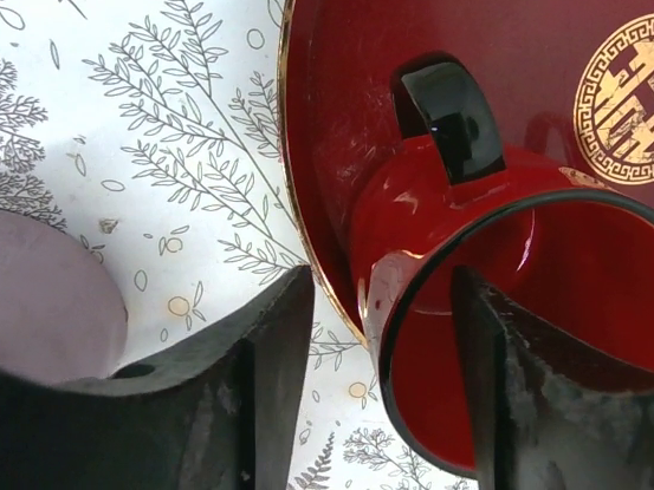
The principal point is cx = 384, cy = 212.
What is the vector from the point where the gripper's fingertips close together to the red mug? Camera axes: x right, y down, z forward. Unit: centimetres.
[2.1, -2.1, -2.7]
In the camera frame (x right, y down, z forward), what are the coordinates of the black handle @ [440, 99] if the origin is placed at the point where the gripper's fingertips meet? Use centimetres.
[1.4, -4.4, -3.2]
